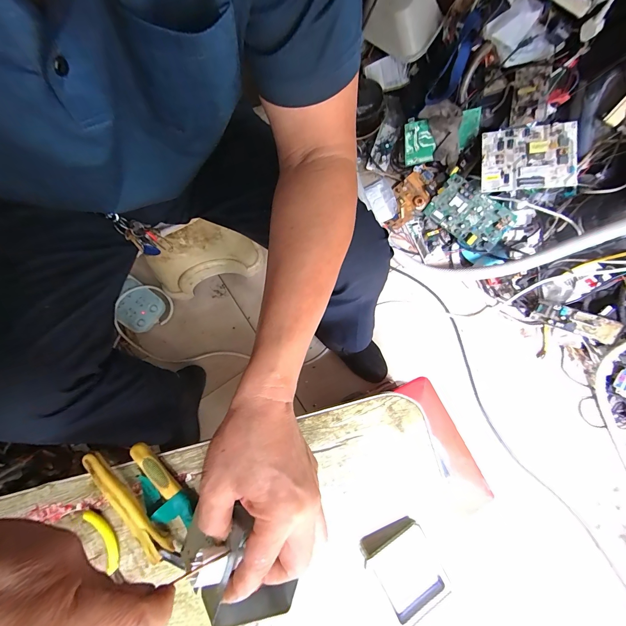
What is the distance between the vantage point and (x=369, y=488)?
0.33 m

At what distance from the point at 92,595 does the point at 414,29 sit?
3.581ft

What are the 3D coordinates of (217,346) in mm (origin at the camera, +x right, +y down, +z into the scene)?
(-263, 93, 818)

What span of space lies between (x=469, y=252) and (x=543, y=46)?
0.48 metres

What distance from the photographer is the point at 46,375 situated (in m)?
0.34

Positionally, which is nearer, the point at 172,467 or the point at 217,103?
the point at 217,103

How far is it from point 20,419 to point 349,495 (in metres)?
0.38

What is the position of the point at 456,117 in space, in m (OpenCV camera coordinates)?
(0.368, -0.503, 0.764)

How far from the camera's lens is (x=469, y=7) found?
64.8cm

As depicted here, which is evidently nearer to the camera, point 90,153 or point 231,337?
point 90,153

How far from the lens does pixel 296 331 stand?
243mm

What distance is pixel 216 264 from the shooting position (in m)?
0.75

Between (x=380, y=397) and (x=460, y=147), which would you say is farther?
(x=460, y=147)

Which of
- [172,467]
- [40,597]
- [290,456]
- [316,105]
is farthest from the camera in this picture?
[172,467]

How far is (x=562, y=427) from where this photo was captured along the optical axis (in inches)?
30.82

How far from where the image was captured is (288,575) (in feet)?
0.71

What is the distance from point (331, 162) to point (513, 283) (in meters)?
0.79

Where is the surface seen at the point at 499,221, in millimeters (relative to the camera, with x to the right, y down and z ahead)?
(498, -246, 794)

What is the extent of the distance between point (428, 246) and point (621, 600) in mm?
960

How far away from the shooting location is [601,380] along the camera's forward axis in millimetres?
785

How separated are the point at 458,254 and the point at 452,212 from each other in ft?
0.39

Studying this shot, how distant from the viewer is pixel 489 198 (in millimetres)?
787

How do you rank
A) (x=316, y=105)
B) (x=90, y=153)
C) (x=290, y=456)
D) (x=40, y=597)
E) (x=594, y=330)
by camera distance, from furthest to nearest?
(x=594, y=330)
(x=90, y=153)
(x=316, y=105)
(x=290, y=456)
(x=40, y=597)
